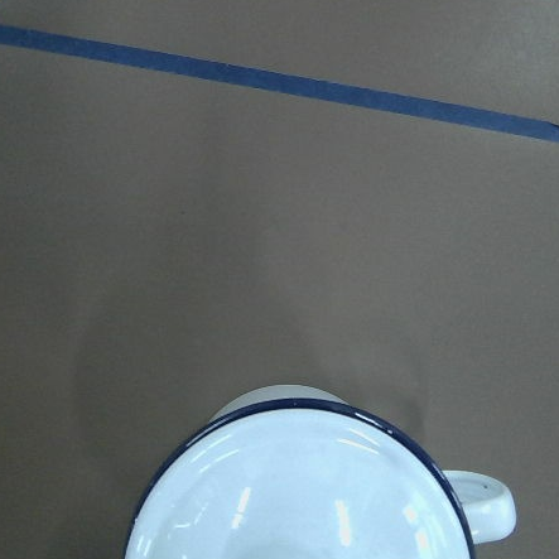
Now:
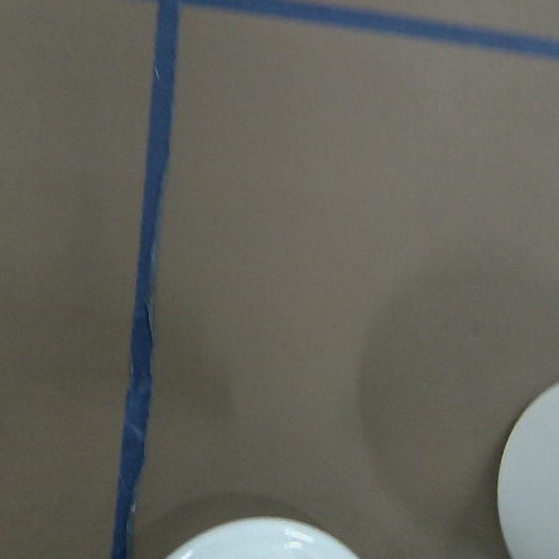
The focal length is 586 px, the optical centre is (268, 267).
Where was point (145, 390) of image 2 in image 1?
out of view
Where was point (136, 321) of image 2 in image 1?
out of view
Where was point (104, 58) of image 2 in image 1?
out of view
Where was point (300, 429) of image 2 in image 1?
[26, 401]
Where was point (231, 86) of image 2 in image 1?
[17, 111]
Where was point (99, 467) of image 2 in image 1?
out of view
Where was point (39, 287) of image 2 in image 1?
out of view
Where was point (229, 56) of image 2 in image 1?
[19, 85]
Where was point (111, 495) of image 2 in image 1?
out of view
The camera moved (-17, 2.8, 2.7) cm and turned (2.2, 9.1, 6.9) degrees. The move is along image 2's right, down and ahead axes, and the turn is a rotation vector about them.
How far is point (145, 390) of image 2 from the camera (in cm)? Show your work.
In image 1: out of view, so can't triangulate
Depth by eye: about 23.4 cm
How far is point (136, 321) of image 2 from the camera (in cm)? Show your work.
In image 1: out of view, so can't triangulate
Depth by eye: about 23.7 cm
